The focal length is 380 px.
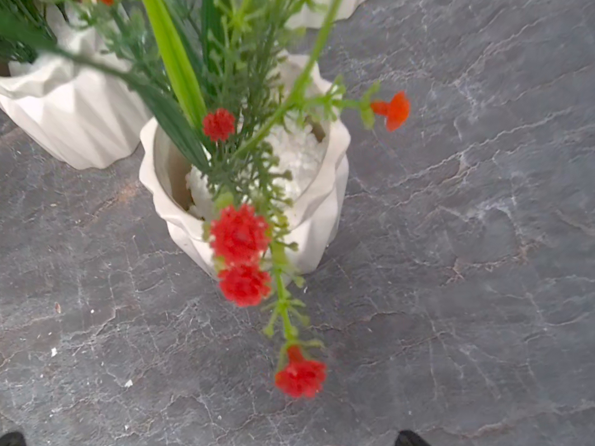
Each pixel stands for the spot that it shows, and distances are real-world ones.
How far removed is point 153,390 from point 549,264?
20.7cm

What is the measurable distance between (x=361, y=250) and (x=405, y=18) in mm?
148

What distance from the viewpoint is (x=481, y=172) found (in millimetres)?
230

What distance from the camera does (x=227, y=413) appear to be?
18.4 cm

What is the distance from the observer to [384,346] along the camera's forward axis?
0.648ft

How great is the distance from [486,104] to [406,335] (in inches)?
5.16

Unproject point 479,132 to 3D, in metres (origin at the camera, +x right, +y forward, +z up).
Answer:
(0.095, 0.238, 0.045)

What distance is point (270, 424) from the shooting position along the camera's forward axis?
0.601 ft

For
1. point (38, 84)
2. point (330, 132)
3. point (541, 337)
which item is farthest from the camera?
point (541, 337)

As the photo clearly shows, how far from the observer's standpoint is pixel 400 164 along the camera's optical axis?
0.233 metres

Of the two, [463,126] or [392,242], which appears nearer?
[392,242]

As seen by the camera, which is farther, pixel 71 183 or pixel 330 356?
pixel 71 183

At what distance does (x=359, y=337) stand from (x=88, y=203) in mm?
183

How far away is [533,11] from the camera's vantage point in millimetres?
265

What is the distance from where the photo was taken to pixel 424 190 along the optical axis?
227mm

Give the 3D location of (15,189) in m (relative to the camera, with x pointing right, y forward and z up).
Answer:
(-0.199, 0.231, 0.023)

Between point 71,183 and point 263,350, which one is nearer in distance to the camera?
point 263,350

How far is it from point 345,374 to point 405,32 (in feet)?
0.652

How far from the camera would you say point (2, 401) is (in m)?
0.183

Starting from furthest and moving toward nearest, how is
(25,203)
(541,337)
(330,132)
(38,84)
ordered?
(25,203) > (541,337) > (38,84) > (330,132)

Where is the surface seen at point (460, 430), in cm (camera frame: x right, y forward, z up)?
(7.1, 18.5, -8.8)

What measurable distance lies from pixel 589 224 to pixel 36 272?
0.999 feet

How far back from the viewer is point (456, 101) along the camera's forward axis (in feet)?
0.806
